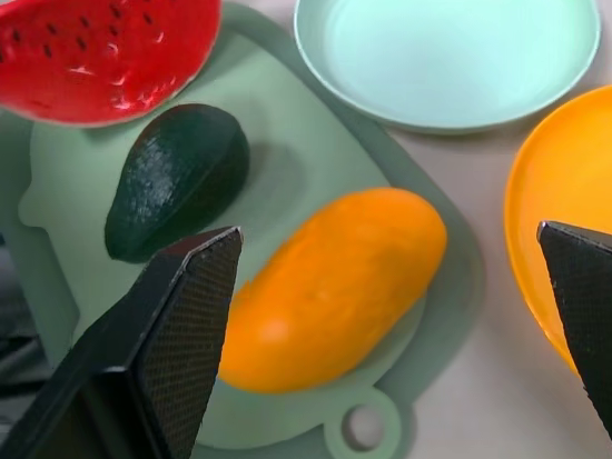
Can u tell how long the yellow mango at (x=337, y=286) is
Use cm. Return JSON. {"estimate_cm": 10.6}
